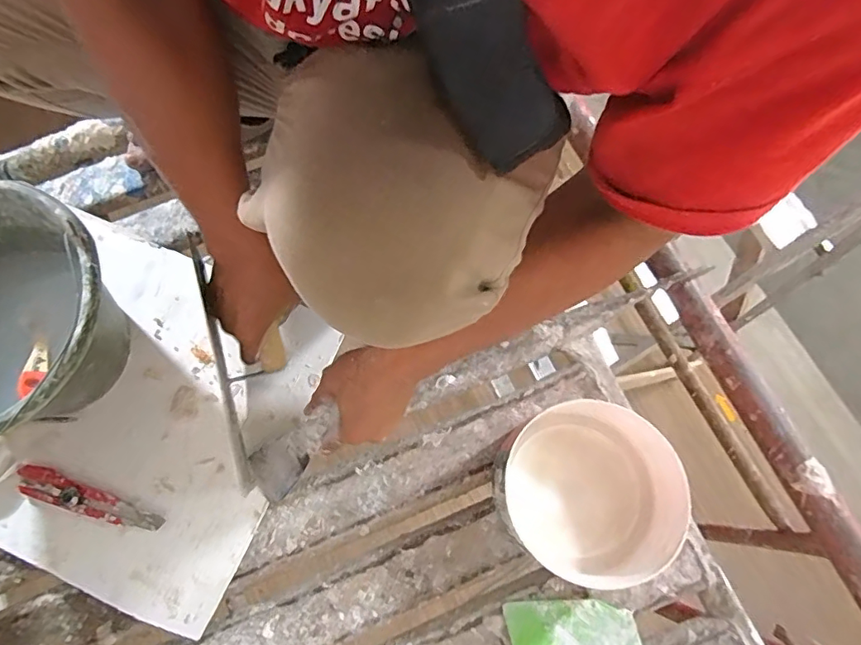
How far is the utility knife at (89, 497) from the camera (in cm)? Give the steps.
Edge pixels: (16, 474), (164, 522)
Physical size parallel to the image plane ≈ 17.5 cm
Size in pixels = √((164 - 16)² + (522 - 474)²) = 156 px
Focal length ≈ 510 px
Distance = focal length · physical size / size in pixels = 510 · 17.5 / 156 = 57.2 cm
